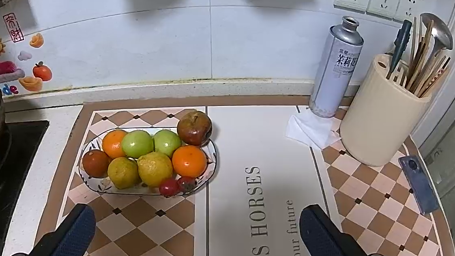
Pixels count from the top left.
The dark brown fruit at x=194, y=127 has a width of 6.1 centimeters.
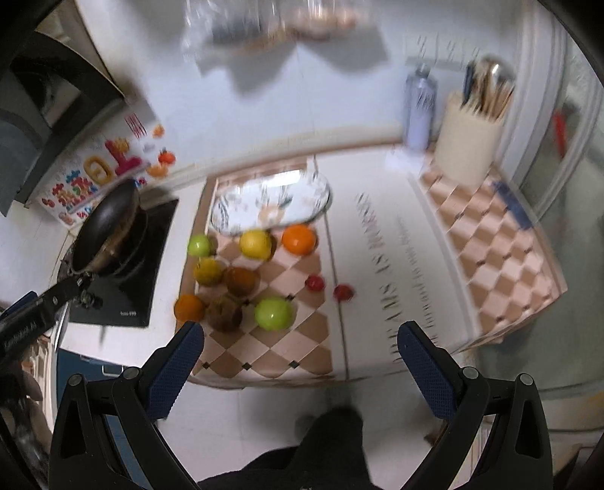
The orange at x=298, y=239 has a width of 6.5 centimeters.
